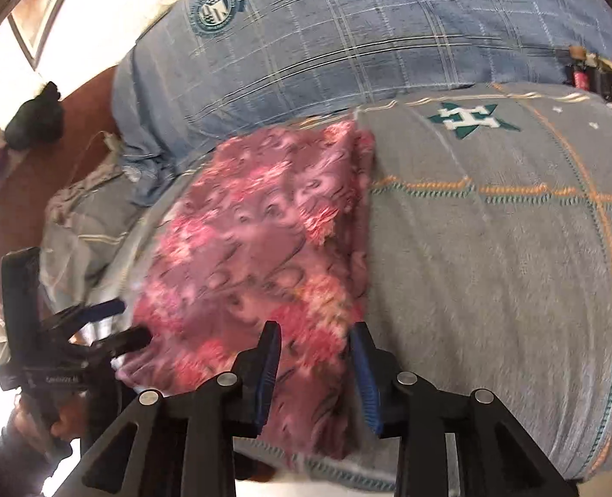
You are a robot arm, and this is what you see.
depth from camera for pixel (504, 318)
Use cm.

10.3 centimeters

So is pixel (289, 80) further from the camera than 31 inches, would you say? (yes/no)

No

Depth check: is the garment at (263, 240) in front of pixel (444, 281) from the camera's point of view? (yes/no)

No

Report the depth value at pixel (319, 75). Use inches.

15.7 inches

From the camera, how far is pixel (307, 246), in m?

0.160 meters

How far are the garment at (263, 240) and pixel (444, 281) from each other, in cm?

11.8 centimeters

